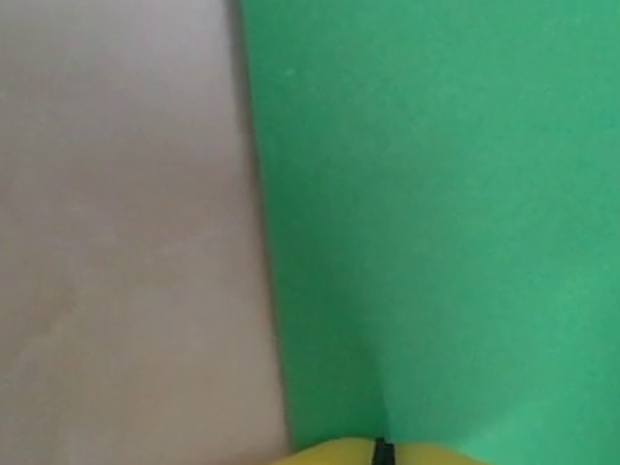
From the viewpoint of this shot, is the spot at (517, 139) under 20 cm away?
yep
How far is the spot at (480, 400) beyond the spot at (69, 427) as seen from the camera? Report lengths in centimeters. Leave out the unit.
2.1
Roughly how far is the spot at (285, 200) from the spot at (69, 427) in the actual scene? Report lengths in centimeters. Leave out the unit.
2.9
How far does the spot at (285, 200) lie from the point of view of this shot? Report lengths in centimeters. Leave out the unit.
8.2
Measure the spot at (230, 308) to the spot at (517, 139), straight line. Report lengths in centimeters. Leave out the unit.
3.7
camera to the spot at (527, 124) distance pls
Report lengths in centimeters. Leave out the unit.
9.3
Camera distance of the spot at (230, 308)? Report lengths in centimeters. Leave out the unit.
8.4
